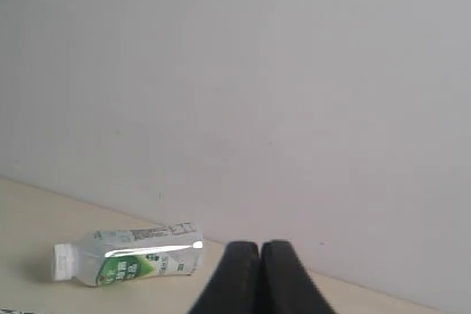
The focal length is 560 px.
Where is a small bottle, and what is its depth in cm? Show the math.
Position in the image: (107, 256)
Opposite edges: (52, 263), (203, 249)
Span in the image = sqrt((203 - 52)^2 + (263 - 249)^2) = 152 px
Physical span ≈ 17.5 cm
Distance from the camera = focal length * physical span / span in the image = 560 * 17.5 / 152 = 64.5 cm
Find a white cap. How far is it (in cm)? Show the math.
Position in the image: (65, 253)
Opposite edges: (64, 244), (64, 279)
Span in the image = 279 - 244 = 35 px
Physical span ≈ 4.0 cm
Distance from the camera = focal length * physical span / span in the image = 560 * 4.0 / 35 = 64.0 cm
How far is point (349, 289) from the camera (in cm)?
73.1
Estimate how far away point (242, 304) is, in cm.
8.9
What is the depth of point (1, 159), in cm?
90.1
